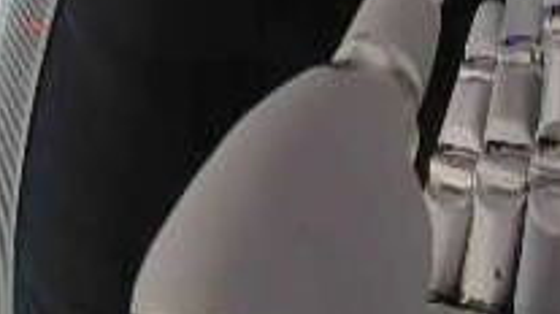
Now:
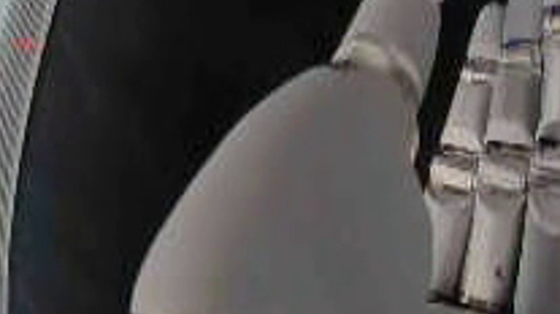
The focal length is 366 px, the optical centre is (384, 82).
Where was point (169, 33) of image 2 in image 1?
[174, 20]
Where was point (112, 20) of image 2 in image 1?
[117, 5]
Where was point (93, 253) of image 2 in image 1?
[98, 234]
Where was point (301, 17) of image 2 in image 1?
[305, 6]
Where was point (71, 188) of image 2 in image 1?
[77, 170]
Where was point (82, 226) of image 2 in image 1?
[88, 207]
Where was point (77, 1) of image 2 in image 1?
out of view
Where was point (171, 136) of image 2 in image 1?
[177, 120]
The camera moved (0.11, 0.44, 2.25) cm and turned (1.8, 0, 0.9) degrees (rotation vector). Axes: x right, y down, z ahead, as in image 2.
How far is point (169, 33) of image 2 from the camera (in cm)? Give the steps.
In image 1: (174, 20)
Lens distortion: too large to triangulate
Estimated depth ≈ 75.0 cm
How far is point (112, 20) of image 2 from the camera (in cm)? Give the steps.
In image 1: (117, 5)
Lens distortion: too large to triangulate
Estimated depth ≈ 84.3 cm
